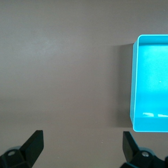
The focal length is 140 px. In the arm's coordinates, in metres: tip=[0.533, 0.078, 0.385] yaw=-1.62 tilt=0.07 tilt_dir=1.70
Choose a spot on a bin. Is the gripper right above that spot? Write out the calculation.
Bin: at (134, 88)
Where the gripper would land: (96, 87)
Offset right in the picture ~ 0.135 m
Offset up in the picture ~ 0.007 m
Picture right, in the arm's axes = (cos(yaw), sin(yaw)) = (cos(-1.62), sin(-1.62)) = (-0.049, -0.999)
Picture up, in the arm's axes = (-sin(yaw), cos(yaw)) = (0.999, -0.049)
Move = offset right * picture right + offset up * picture up = 0.135 * (-0.049, -0.999) + 0.007 * (0.999, -0.049) = (0.000, -0.135) m
New position = tip + move = (0.533, 0.078) + (0.000, -0.135) = (0.533, -0.057) m
Distance to move = sqrt(0.000**2 + (-0.135)**2) = 0.135 m
Lined up (within 0.02 m)? 0.135 >= 0.02, so no
